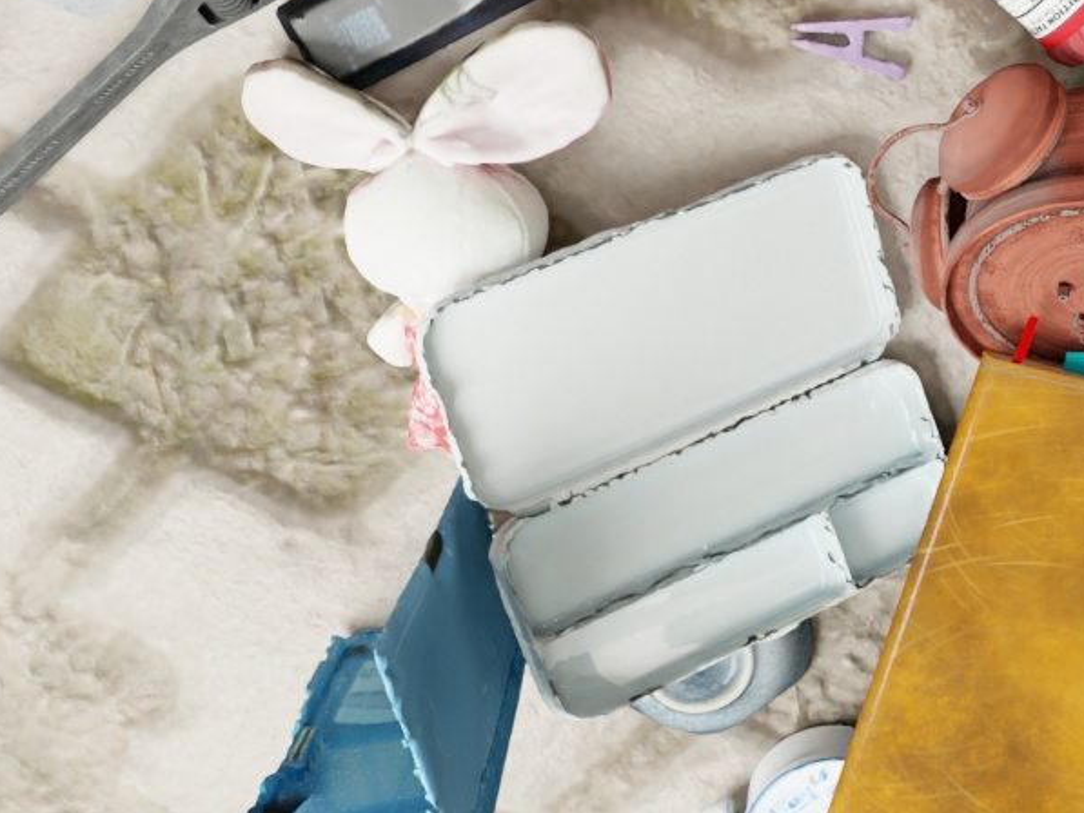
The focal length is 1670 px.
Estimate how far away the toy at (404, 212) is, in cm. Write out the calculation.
Edges: (445, 77), (445, 444)
True span ≈ 15.1 cm
Apparent span = 444 - 77 = 367 px
Depth = focal length × true span / apparent span = 1670 × 15.1 / 367 = 68.7 cm
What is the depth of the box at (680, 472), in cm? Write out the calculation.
Edges: (490, 558), (928, 396)
True span ≈ 19.3 cm
Apparent span = √((928 - 490)² + (558 - 396)²) = 467 px
Depth = focal length × true span / apparent span = 1670 × 19.3 / 467 = 69.0 cm
